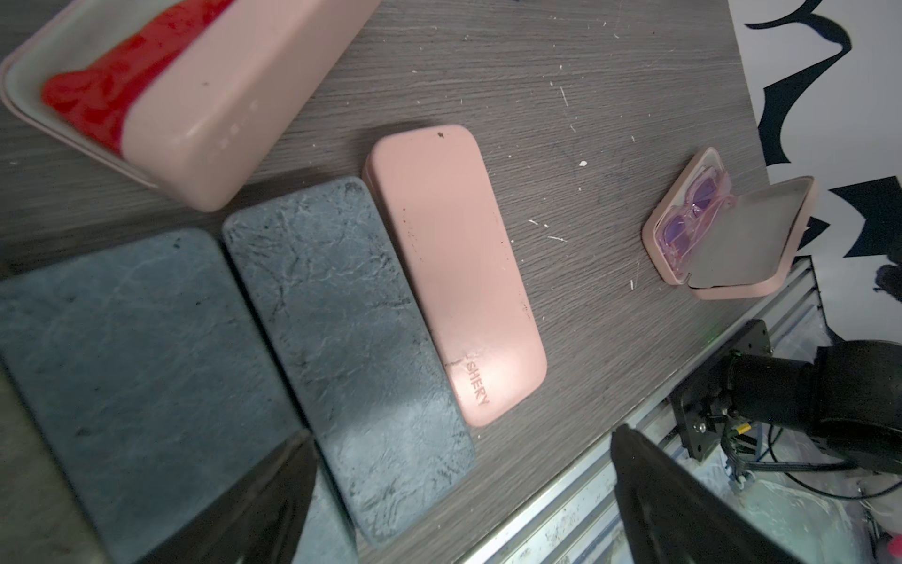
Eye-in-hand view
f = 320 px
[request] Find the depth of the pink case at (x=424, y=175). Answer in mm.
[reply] 174 millimetres
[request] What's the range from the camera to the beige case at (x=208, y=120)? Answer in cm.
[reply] 9 centimetres
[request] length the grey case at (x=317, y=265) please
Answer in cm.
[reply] 16 centimetres
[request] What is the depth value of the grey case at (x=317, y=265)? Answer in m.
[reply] 0.14 metres
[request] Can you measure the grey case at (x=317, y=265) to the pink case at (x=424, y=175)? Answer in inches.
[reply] 3 inches
